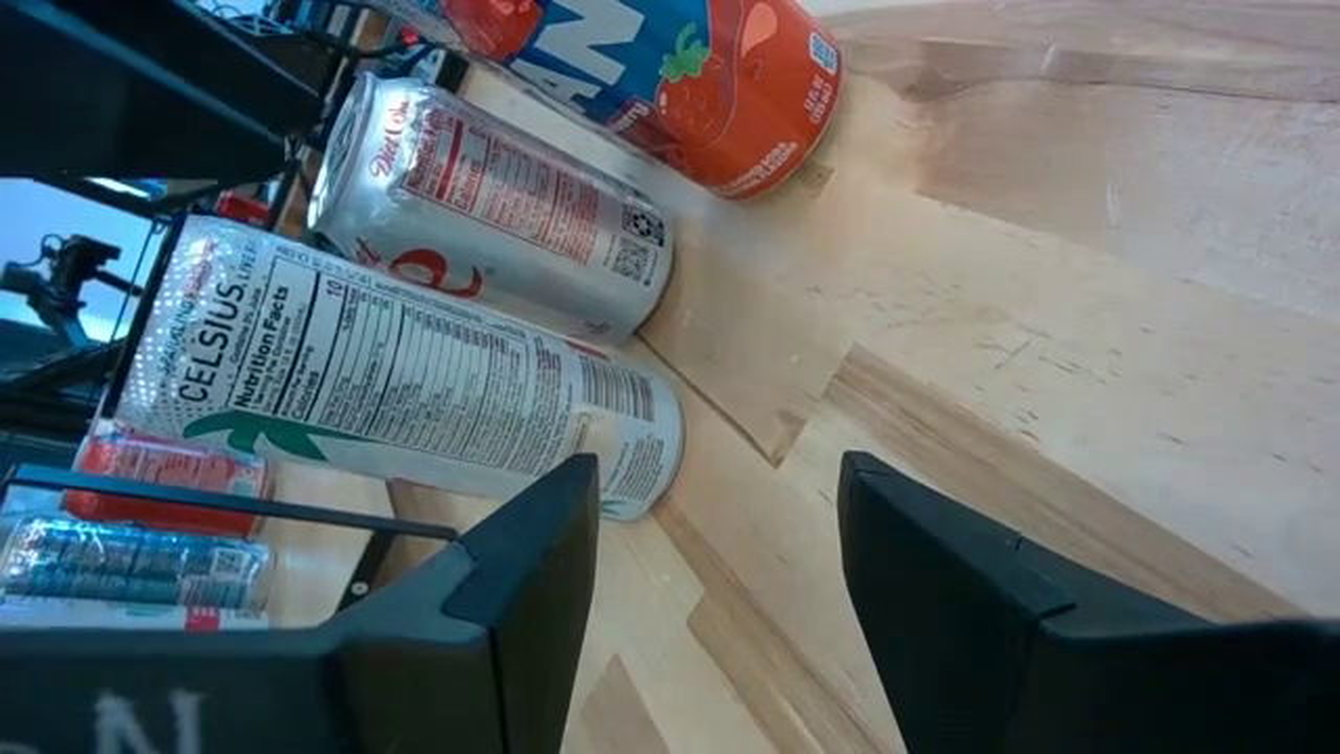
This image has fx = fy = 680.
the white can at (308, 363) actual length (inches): 6
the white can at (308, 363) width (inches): 2
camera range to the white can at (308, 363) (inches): 7
